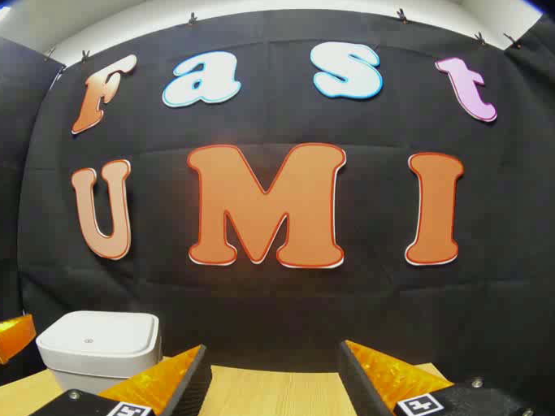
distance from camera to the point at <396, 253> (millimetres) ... 627
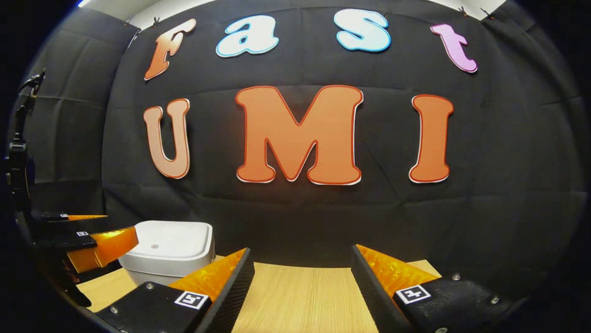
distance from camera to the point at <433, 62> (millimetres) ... 514
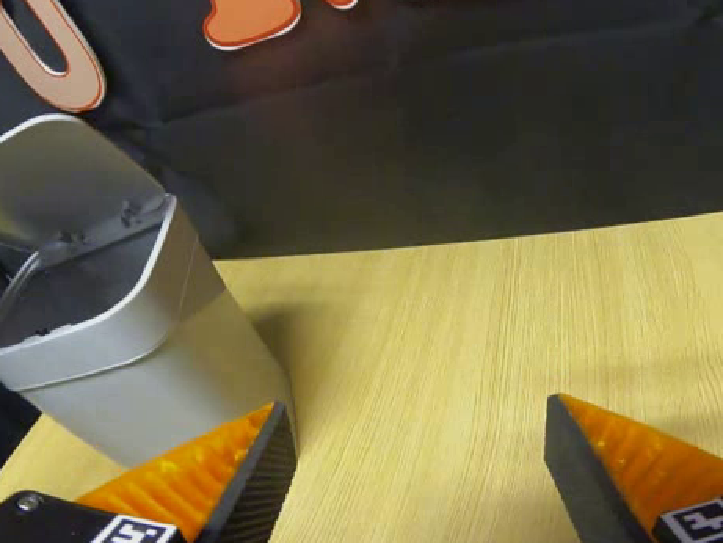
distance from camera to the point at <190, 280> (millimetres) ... 455
